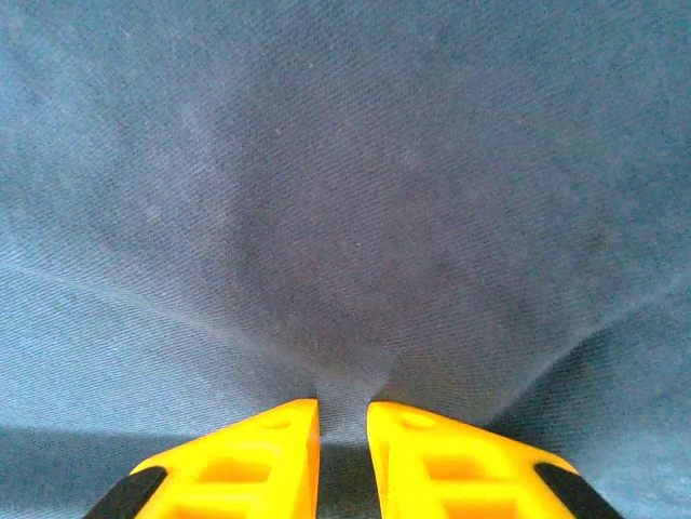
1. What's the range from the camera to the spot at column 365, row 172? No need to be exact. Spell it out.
Seven centimetres
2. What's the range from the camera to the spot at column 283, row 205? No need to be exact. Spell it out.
Seven centimetres
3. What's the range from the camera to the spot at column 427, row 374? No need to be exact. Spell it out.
Eight centimetres
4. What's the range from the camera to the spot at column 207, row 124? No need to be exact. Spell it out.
Seven centimetres
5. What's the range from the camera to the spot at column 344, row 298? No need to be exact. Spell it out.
Eight centimetres
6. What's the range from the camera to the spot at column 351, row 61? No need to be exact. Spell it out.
Six centimetres
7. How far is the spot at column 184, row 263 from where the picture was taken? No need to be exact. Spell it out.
Eight centimetres
